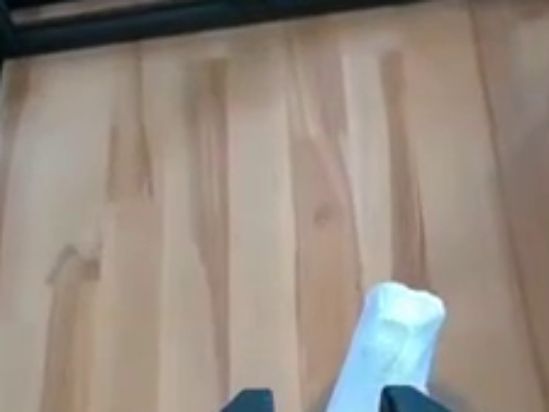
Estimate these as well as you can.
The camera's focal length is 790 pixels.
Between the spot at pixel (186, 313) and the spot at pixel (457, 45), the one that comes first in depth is the spot at pixel (186, 313).
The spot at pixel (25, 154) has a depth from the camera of 621mm.
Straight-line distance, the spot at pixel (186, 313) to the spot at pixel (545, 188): 252mm.
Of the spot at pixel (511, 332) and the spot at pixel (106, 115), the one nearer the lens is the spot at pixel (511, 332).
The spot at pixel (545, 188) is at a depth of 535mm.
